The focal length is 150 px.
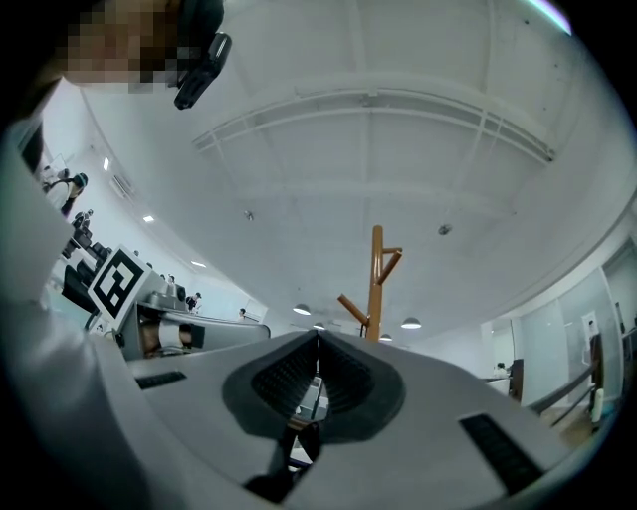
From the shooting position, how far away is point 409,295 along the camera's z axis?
162.14 inches

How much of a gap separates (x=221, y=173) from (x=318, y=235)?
244.3 centimetres

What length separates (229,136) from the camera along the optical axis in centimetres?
180.6

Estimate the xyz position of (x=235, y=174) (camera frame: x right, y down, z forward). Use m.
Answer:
(-1.662, -1.538, 2.522)

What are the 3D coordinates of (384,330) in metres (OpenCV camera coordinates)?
(2.945, 3.520, 6.110)

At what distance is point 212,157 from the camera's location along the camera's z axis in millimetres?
2158

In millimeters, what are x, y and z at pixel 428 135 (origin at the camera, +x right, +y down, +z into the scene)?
(1360, -1472, 1347)

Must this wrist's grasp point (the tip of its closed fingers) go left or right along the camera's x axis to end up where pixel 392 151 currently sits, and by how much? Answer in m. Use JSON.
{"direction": "right", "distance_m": 0.986}

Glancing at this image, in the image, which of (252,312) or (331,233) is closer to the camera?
(331,233)

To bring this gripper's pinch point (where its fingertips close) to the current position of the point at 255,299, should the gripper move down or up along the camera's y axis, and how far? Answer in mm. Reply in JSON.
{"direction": "down", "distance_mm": 1448}

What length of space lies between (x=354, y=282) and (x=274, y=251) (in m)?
2.55

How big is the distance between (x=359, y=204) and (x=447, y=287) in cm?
348.5

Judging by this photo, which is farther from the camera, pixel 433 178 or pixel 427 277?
pixel 427 277

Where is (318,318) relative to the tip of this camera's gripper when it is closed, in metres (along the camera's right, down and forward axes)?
(-0.047, 3.016, 6.634)

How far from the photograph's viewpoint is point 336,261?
152.87 inches

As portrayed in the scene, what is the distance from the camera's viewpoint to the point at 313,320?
22.794ft

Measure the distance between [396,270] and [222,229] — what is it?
13.845 ft

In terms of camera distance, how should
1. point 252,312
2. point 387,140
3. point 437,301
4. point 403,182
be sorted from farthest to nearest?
point 252,312 > point 437,301 > point 403,182 > point 387,140

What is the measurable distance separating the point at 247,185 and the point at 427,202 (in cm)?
330.1

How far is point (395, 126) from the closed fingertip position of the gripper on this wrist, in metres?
2.28

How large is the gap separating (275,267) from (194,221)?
266.0cm

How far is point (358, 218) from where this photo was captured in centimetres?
275.7

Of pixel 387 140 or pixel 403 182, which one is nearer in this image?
pixel 387 140

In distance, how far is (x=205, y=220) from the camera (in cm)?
257.2

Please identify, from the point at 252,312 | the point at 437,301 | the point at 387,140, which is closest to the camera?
the point at 387,140

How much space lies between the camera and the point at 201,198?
2363mm

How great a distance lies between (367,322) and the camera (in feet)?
1.00
